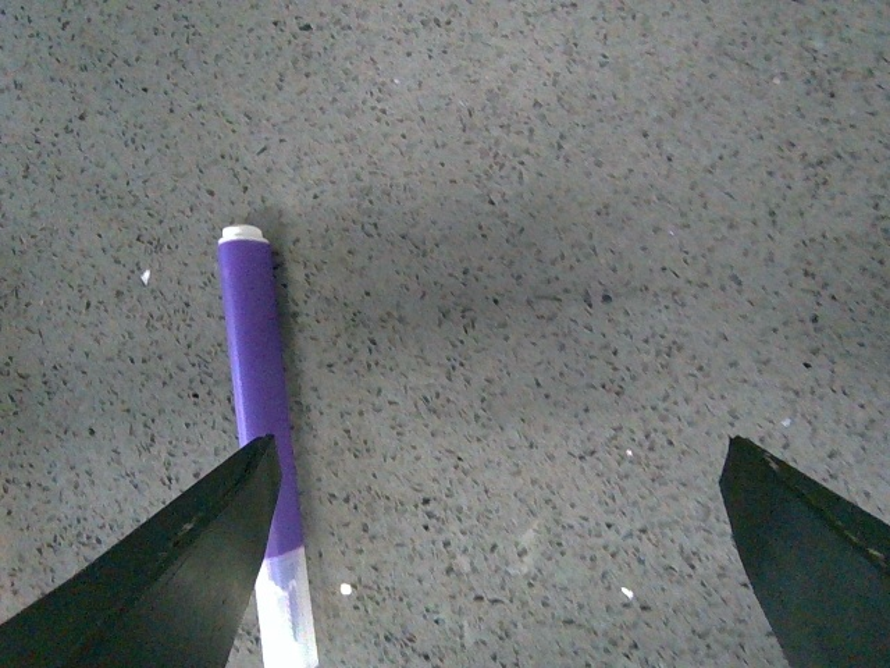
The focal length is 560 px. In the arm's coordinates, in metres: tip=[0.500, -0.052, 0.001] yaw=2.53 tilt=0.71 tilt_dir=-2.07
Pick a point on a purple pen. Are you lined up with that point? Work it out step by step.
Purple pen: pixel (260, 391)
Where the gripper would land if lowered vertically: (491, 454)
Error right in the picture ≈ -0.067 m
Error up in the picture ≈ 0.017 m
Picture right, in the arm's axes = (cos(yaw), sin(yaw)) = (cos(2.53), sin(2.53)) = (-0.819, 0.574)
Picture up, in the arm's axes = (-sin(yaw), cos(yaw)) = (-0.574, -0.819)
Move = error right × picture right + error up × picture up = -0.067 × (-0.819, 0.574) + 0.017 × (-0.574, -0.819) = (0.045, -0.052) m
Target = tip + move = (0.500, -0.052) + (0.045, -0.052) = (0.545, -0.104) m
Distance to move = √(0.045² + (-0.052)²) = 0.069 m
Lined up (within 0.02 m)? 0.069 ≥ 0.02, so no
